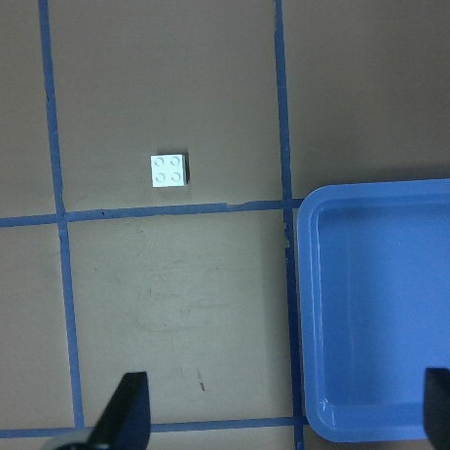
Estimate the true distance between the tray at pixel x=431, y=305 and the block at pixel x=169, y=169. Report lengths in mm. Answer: Estimated: 312 mm.
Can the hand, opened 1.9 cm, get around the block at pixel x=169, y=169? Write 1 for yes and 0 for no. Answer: 0
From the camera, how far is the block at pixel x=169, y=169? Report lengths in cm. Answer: Maybe 47.5 cm.
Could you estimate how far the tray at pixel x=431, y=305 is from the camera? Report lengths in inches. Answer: It's about 19.0 in away.
